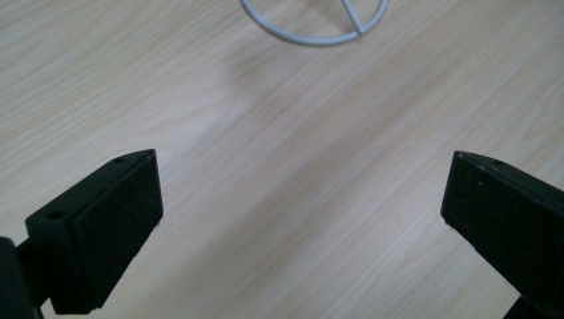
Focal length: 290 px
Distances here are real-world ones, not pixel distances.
I'd like to know the distance between the spot at [499, 65] and the spot at [290, 132].
Answer: approx. 19.7cm
In this picture, how far from the camera is the spot at [499, 65]?
Answer: approx. 25.1cm
Estimate the distance that separates the spot at [252, 154] and the spot at [301, 189].
Answer: approx. 4.4cm
What's the distance to the spot at [343, 53] from the camera position?
Answer: approx. 24.2cm
Is the camera more than 10cm away from the spot at [301, 189]? (Y/N)
Answer: Y
Now find how far the spot at [343, 53] is from the spot at [80, 122].
Answer: approx. 21.2cm
Say whether the spot at [136, 282] is located less than 8.6cm from the camera that shot this. (Y/N)
Answer: N
